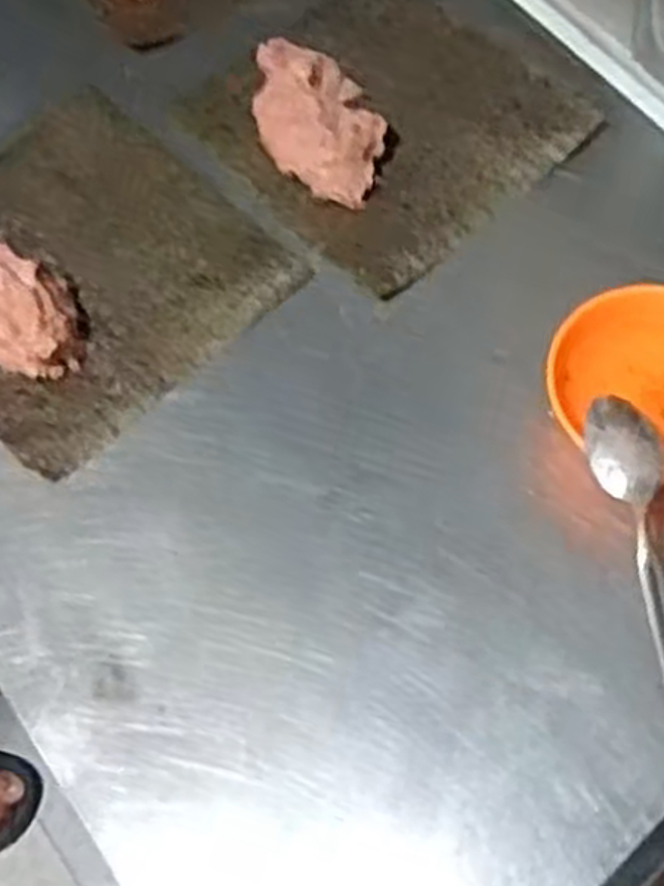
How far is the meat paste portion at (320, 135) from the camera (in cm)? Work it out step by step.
Endpoints: (255, 55), (376, 182)
True size ≈ 10.5 cm
Size in the image = sqrt((376 - 255)^2 + (182 - 55)^2) = 175 px
Focal length ≈ 1130 px
Depth = focal length * true size / size in the image = 1130 * 10.5 / 175 = 67.8 cm
